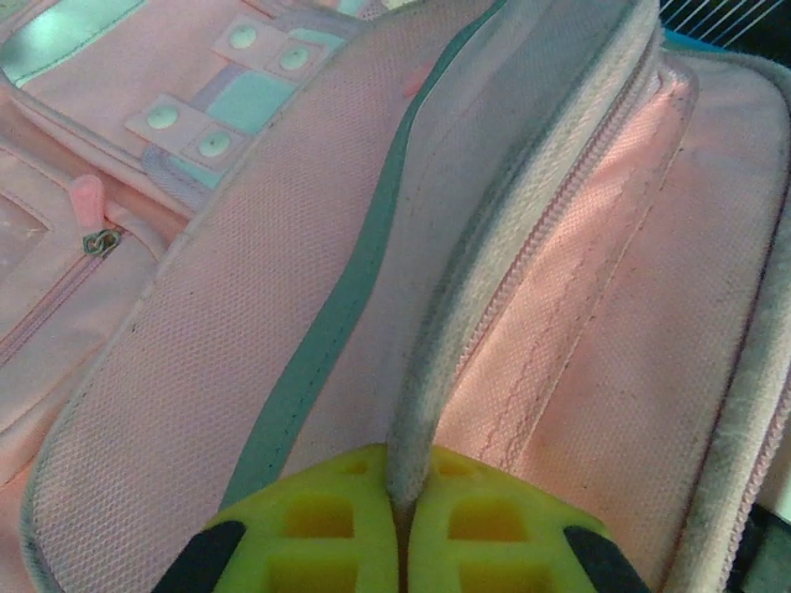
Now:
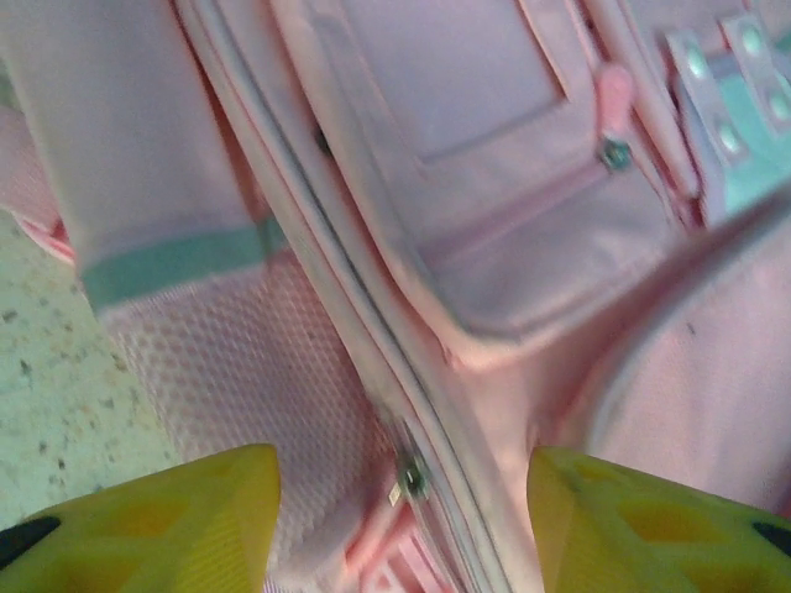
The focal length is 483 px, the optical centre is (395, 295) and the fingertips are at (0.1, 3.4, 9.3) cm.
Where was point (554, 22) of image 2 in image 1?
[24, 181]
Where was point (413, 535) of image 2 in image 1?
out of view
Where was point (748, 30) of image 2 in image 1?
[235, 33]
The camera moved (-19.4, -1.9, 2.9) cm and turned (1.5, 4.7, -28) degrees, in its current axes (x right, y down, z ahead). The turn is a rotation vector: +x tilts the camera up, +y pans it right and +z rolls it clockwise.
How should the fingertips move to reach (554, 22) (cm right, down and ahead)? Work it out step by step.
Match in image 1: (24, 181)
Lens distortion: small
With the camera's turn undone = (24, 181) rotated by (-1.5, -4.7, 28) degrees = (65, 9)
Parallax in x = 65 − 554 = -489 px
Pixels from centre = 65 − 395 = -330 px
Depth = (focal length × move right − pixels from centre × move ahead) / parallax = (483 × (-19.4) − (-330) × 2.9) / (-489) = (-9370.2 − (-957)) / (-489) = -8413.2 / (-489) = 17.2 cm
Right of the camera ≈ 5.7 cm
Down from the camera ≈ -9.9 cm
Offset = (right, down, depth) − fingertips = (5.7, -9.9, 17.2) − (0.1, 3.4, 9.3) = (5.6, -13.3, 7.9) cm
Between the fingers? no
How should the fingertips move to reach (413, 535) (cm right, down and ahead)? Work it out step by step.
Match in image 1: out of view, so can't triangulate
Depth by eye ≈ 14.2 cm
Right of the camera = (x − centre x) × depth / focal length = (413 − 395) × 14.2 / 483 = 0.5 cm
Down from the camera = (y − centre y) × depth / focal length = (535 − 295) × 14.2 / 483 = 7.1 cm
Offset = (right, down, depth) − fingertips = (0.5, 7.1, 14.2) − (0.1, 3.4, 9.3) = (0.4, 3.7, 4.9) cm
Between the fingers? no
